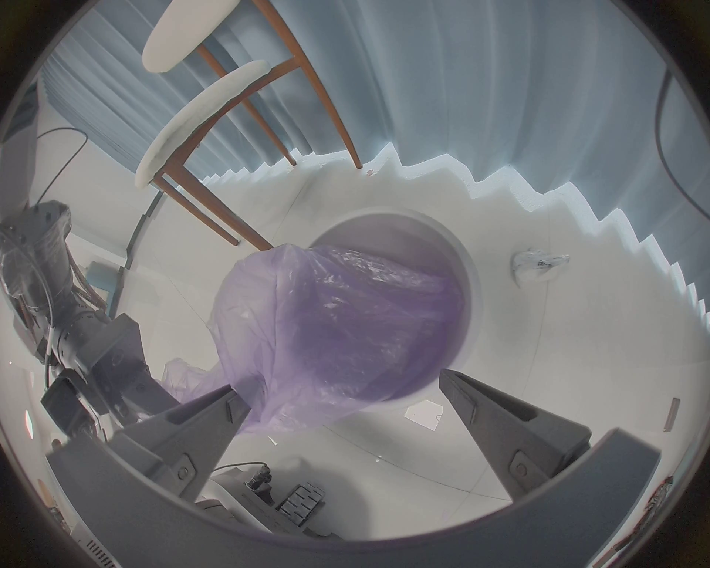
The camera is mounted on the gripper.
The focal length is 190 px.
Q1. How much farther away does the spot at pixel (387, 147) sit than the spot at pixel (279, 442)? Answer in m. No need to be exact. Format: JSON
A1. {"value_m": 0.19}

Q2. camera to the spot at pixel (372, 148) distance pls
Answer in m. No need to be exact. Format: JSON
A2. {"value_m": 0.54}

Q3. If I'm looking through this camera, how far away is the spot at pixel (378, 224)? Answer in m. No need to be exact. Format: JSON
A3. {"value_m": 0.24}

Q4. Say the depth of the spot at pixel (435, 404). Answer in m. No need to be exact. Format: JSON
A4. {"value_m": 0.34}

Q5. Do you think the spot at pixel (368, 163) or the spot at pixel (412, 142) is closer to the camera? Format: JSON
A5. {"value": "spot at pixel (412, 142)"}

